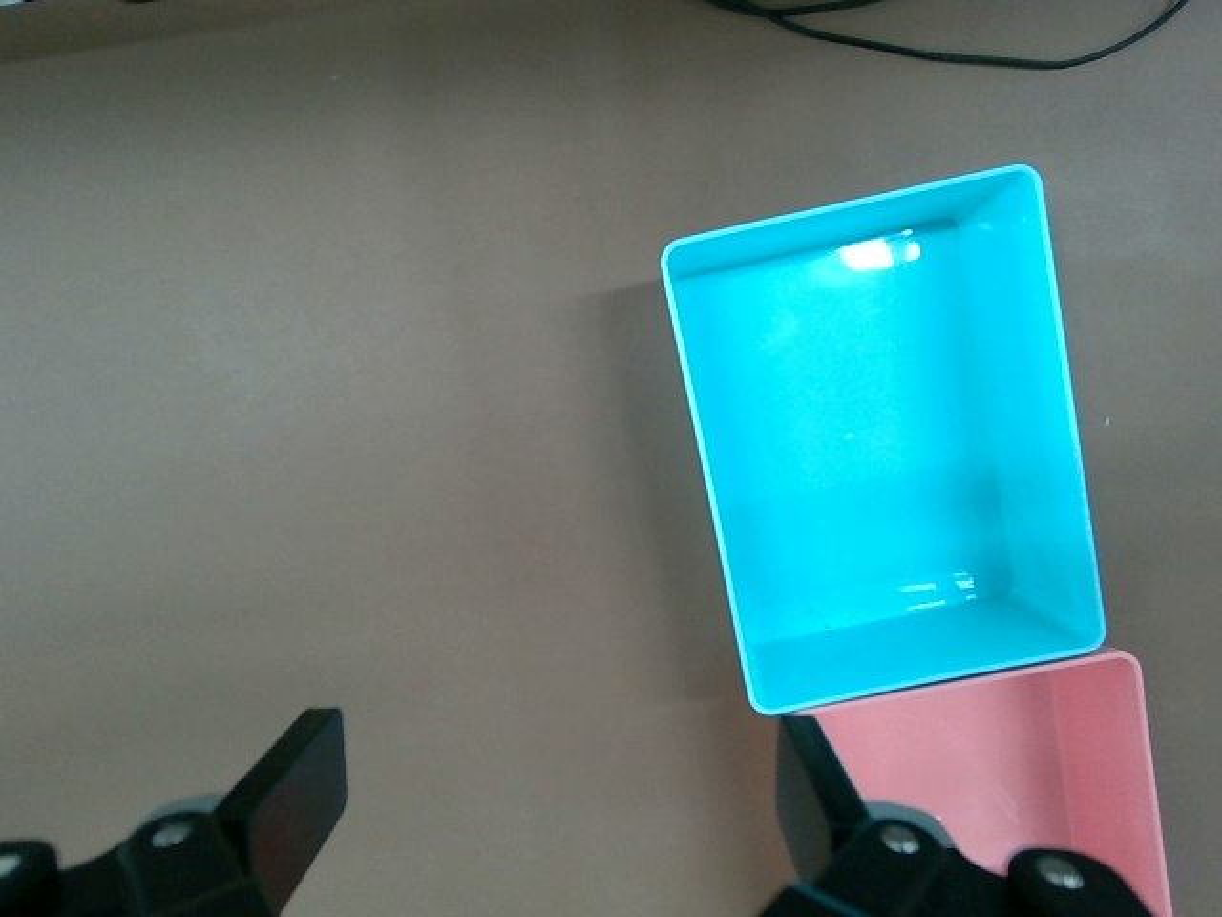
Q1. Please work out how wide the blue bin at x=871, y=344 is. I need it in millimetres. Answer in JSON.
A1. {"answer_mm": 252}

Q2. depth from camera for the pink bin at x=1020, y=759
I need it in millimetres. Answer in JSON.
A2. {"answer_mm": 592}

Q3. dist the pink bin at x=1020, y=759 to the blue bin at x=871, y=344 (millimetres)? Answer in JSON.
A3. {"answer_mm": 356}

